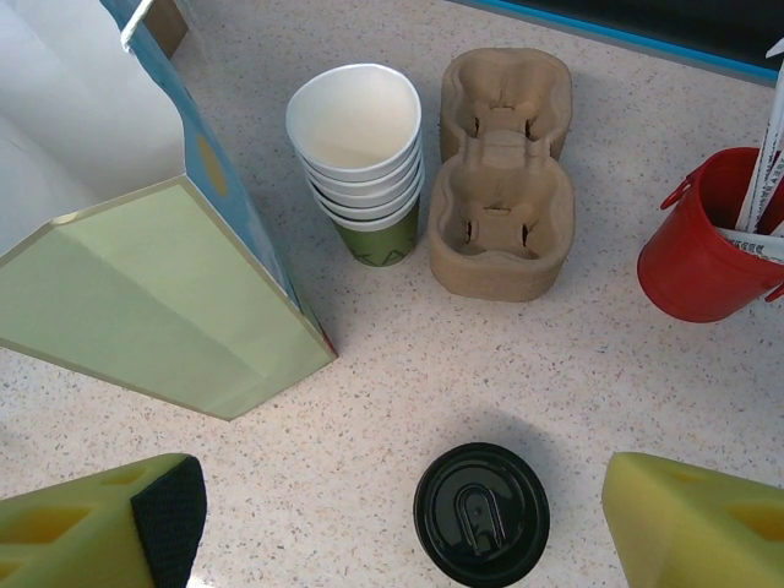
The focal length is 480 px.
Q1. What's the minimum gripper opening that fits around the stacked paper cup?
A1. 3.1 inches

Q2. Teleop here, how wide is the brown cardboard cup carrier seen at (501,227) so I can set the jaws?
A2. 4.0 inches

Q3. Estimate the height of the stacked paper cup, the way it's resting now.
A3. 6.7 inches

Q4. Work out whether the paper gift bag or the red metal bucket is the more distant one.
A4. The red metal bucket

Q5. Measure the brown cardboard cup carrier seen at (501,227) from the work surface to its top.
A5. 4.0 inches

